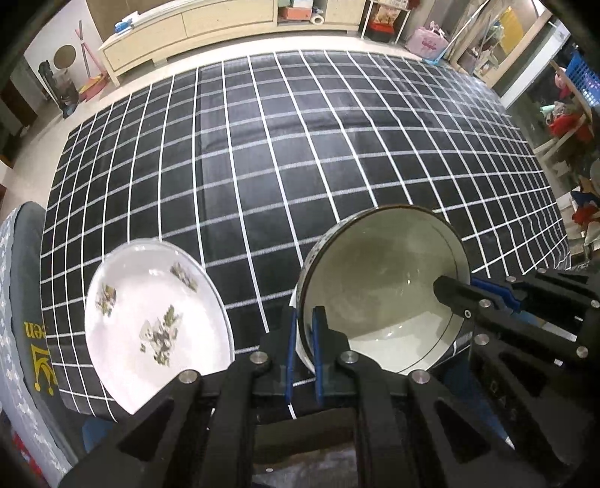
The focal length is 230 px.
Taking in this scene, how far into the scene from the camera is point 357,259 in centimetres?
14.5

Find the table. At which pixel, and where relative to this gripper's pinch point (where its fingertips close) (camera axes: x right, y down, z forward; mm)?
[300,150], offset (-3, -153, 119)

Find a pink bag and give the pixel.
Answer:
(429,42)

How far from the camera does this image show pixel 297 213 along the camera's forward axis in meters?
0.24

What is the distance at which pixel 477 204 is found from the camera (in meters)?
0.26

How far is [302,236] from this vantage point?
0.760ft

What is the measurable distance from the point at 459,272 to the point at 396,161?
0.18 metres

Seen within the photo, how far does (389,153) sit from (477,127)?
263mm

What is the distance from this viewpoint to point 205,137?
24.8 centimetres

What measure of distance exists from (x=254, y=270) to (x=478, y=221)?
0.988ft

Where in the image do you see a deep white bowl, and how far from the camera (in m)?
[386, 300], 0.150 m

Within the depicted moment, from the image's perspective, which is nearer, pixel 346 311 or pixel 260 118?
pixel 346 311

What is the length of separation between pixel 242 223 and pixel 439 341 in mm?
208

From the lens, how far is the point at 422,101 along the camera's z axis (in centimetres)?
29.9

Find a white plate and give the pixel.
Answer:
(158, 323)

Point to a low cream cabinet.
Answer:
(188, 33)

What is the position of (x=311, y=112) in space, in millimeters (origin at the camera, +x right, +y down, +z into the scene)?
(10, -183, 263)

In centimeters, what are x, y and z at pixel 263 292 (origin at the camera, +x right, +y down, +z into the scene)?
(-3.9, 3.8, 21.7)

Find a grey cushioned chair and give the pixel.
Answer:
(22, 300)

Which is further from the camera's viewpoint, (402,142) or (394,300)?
(402,142)

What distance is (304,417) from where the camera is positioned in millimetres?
201

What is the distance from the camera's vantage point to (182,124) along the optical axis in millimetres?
251
